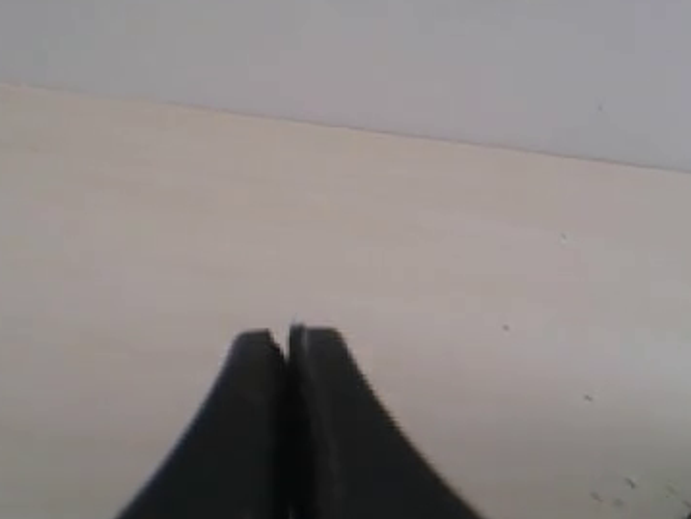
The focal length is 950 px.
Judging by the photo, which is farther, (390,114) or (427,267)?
(390,114)

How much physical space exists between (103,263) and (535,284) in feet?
0.815

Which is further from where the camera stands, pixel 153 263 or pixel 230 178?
pixel 230 178

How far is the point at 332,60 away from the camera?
2.228 feet

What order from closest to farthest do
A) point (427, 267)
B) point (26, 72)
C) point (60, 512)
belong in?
point (60, 512) < point (427, 267) < point (26, 72)

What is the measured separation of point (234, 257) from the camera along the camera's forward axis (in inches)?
21.13

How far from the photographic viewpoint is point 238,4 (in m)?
0.649

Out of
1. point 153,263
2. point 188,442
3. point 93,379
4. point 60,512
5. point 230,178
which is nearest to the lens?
point 188,442

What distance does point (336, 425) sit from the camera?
0.305 ft

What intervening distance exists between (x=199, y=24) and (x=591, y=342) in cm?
33.9

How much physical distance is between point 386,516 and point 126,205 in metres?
0.504

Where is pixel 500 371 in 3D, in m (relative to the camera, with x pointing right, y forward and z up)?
(0.077, 0.492, -0.055)

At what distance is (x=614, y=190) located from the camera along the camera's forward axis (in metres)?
0.700

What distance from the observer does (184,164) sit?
0.618m

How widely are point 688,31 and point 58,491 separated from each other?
530mm

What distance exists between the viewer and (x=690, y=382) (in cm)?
51.4

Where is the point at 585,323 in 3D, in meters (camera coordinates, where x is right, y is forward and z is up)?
(0.131, 0.544, -0.034)

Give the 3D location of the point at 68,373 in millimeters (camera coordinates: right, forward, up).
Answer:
(-125, 432, -51)

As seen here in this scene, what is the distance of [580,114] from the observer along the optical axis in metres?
0.718

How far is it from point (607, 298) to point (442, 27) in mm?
224

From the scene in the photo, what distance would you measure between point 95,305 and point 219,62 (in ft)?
0.854

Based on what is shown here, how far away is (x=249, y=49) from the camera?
670 mm
